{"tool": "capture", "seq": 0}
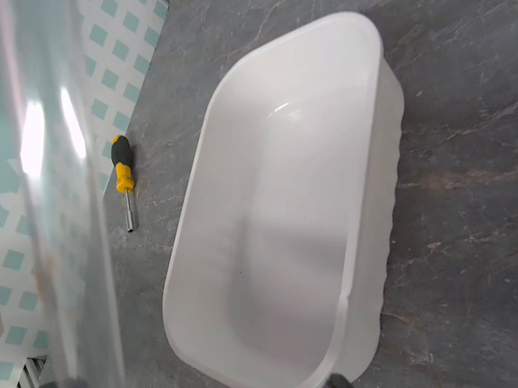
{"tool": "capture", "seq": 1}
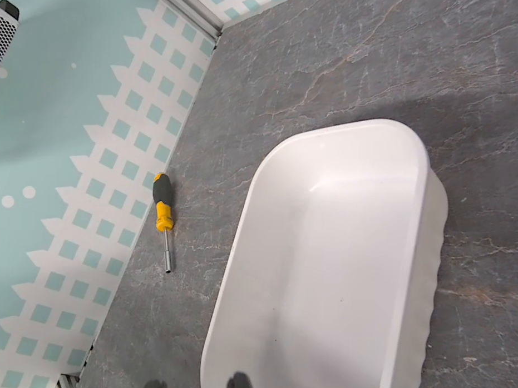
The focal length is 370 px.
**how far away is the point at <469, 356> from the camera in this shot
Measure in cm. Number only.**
27.0

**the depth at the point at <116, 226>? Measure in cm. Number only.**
71.5

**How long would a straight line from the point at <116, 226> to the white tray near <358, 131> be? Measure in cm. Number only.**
54.9

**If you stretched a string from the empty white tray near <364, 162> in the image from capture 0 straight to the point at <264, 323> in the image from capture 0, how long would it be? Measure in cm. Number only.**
15.2

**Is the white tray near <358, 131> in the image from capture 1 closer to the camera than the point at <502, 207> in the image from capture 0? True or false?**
False

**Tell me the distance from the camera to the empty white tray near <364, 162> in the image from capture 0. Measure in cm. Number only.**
22.7

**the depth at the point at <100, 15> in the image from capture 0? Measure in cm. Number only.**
67.7

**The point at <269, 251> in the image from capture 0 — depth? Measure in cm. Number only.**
33.4

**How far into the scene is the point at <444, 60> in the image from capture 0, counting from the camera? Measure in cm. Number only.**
29.3

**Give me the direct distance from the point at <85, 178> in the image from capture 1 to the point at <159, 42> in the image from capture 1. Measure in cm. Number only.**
29.8

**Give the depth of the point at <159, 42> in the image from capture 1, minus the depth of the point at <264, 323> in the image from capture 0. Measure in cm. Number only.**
42.8

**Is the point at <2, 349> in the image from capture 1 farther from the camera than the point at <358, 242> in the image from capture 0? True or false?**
True

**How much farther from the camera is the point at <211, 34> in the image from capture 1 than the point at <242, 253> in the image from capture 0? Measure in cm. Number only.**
44.0

